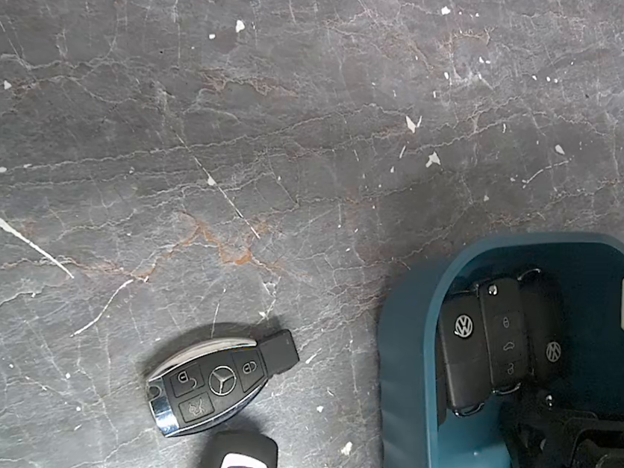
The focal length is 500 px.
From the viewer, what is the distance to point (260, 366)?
240 millimetres

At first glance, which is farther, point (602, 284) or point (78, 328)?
point (602, 284)

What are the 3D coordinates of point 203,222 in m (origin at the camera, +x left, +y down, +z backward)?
(0.054, -0.004, -0.251)

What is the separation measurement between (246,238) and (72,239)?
0.081m

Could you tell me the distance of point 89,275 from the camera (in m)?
0.228

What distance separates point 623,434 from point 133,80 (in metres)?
0.280

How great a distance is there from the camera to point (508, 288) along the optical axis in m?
0.301

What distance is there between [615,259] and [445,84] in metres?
0.139

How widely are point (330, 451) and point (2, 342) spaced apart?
0.166 meters

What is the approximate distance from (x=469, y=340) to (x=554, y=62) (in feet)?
0.671

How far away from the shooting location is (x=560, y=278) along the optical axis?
314mm

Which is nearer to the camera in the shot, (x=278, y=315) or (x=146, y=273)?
(x=146, y=273)

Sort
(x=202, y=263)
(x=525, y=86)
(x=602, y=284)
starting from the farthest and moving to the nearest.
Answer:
(x=525, y=86) → (x=602, y=284) → (x=202, y=263)

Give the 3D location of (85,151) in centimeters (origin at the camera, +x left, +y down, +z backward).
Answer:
(10.3, -3.4, -23.3)

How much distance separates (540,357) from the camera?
12.11 inches

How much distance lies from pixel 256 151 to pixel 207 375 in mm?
110

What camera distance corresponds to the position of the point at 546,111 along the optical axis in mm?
357

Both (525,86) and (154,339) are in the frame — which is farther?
(525,86)

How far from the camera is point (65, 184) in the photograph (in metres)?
0.228

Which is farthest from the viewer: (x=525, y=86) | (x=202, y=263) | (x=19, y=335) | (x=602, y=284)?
(x=525, y=86)

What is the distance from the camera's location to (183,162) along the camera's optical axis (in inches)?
9.86

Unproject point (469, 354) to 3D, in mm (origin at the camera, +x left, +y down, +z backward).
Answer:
(-92, 67, -286)

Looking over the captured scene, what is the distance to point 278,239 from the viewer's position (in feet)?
0.873
